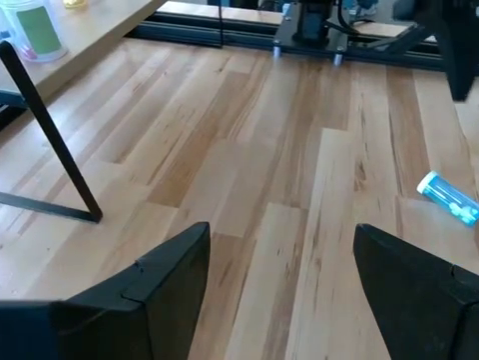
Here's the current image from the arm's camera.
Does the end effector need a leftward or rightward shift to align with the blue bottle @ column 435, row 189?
right
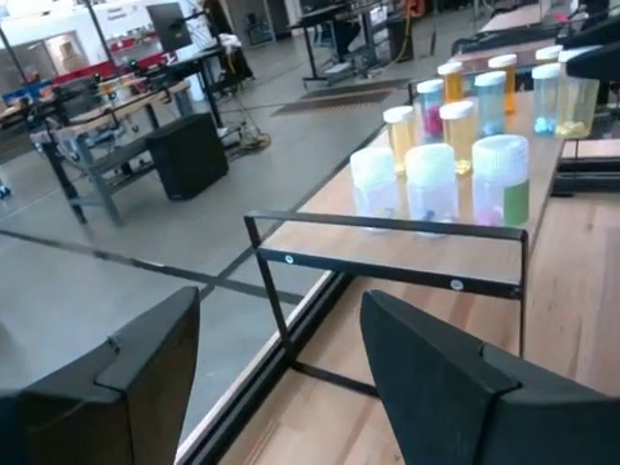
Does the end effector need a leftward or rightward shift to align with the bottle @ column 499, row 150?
right
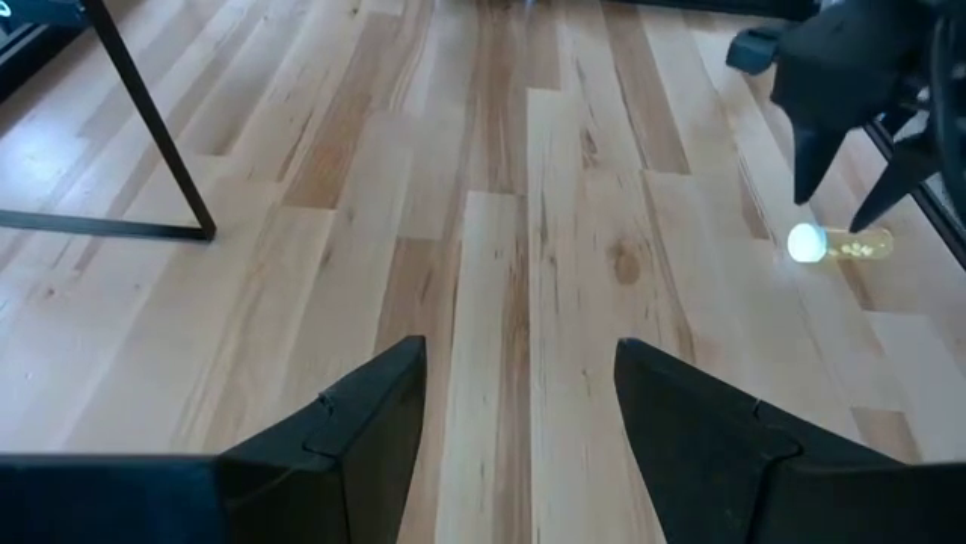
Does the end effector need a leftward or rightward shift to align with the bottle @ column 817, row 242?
right
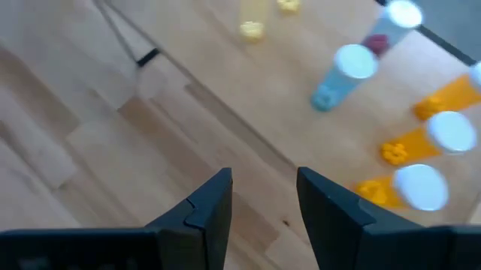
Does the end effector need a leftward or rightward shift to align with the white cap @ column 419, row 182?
right
